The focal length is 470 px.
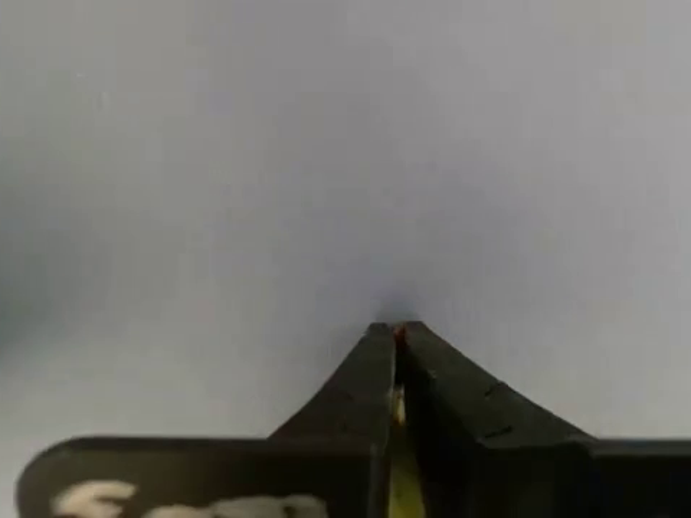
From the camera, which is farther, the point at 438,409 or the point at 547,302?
the point at 547,302

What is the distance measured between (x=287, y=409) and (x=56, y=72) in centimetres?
8.7

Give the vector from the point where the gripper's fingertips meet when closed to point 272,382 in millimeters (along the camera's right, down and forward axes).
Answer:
(-29, 11, 3)

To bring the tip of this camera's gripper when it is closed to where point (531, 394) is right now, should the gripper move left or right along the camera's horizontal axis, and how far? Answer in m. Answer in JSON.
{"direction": "right", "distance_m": 0.036}

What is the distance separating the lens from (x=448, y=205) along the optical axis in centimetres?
9.9

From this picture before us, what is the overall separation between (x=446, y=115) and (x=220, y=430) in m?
0.091

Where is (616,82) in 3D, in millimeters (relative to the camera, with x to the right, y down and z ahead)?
(55, -36, 93)

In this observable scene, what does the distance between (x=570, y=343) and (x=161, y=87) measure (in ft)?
0.351

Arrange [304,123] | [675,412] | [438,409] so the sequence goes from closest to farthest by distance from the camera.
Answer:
1. [438,409]
2. [304,123]
3. [675,412]

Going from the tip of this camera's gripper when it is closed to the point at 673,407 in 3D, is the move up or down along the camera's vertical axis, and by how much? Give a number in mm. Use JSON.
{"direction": "down", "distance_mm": 20}

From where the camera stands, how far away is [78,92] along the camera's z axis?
0.290 ft

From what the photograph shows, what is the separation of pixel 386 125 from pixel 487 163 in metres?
0.023

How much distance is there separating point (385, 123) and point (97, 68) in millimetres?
55

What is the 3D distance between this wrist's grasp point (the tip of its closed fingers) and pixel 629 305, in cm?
5.7

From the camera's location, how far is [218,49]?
0.285 ft

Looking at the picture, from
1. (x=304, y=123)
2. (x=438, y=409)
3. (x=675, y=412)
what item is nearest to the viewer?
(x=438, y=409)

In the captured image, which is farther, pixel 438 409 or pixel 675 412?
pixel 675 412

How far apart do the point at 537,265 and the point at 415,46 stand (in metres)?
0.054

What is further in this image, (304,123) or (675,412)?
(675,412)

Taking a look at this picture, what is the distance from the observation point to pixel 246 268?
0.102 m

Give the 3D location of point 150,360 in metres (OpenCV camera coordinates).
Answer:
(-0.046, 0.024, 0.109)

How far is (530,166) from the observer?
0.097 metres

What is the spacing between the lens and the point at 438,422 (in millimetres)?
72

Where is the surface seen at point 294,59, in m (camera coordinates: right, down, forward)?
(-0.010, -0.038, 0.088)

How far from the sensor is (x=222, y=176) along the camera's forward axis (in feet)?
0.311

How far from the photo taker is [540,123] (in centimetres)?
9.4

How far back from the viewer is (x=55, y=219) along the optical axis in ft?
0.316
